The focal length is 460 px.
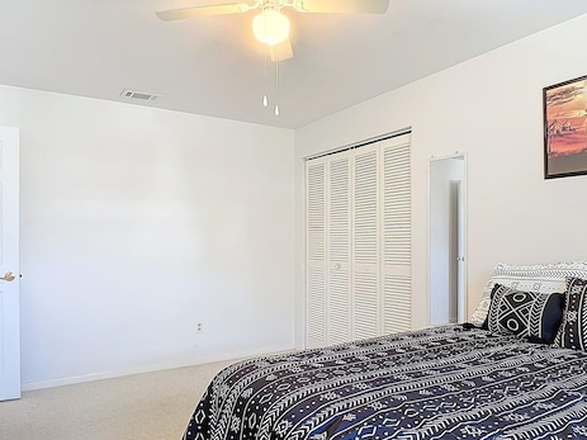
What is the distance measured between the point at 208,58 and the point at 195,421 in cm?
246

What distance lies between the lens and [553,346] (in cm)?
215

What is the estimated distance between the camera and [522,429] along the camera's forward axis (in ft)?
3.88

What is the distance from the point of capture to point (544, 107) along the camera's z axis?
2.84 meters

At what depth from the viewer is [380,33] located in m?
2.92

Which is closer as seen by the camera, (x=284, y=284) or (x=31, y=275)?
(x=31, y=275)

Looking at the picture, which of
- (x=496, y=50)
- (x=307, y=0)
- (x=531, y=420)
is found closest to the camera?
(x=531, y=420)

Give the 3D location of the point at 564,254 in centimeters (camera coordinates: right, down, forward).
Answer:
(160, 20, 270)

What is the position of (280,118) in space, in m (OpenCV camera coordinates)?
(-0.13, -1.07, 4.95)

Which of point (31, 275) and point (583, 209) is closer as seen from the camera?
point (583, 209)

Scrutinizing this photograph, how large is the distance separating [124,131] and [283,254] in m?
2.10

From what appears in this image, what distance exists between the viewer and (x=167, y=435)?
2839 mm

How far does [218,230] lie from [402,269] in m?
1.97

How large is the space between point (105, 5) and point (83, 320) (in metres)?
2.71

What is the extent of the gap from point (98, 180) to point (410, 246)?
2.84m

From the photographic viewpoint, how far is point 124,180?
436cm

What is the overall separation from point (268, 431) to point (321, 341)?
11.6 feet

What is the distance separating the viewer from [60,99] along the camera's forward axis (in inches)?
162

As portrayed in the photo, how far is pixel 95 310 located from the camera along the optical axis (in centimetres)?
417

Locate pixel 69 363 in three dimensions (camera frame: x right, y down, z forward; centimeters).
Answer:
(-197, 126, 402)

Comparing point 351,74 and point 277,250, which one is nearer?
point 351,74

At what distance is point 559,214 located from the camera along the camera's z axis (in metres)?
2.74

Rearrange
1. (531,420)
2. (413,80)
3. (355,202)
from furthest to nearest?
(355,202), (413,80), (531,420)
